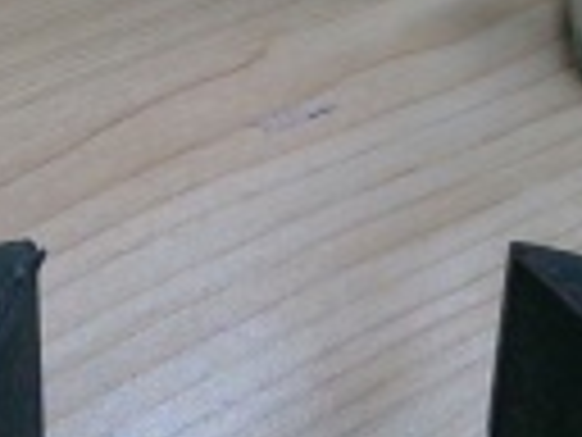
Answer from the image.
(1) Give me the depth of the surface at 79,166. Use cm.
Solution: Maybe 17.8 cm.
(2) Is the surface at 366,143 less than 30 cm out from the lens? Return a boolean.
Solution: true
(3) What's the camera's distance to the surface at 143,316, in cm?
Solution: It's roughly 15.6 cm from the lens.
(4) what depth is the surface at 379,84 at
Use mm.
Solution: It's 209 mm away.
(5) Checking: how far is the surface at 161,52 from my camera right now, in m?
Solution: About 0.205 m from the camera.
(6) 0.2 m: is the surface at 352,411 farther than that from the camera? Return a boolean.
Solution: false
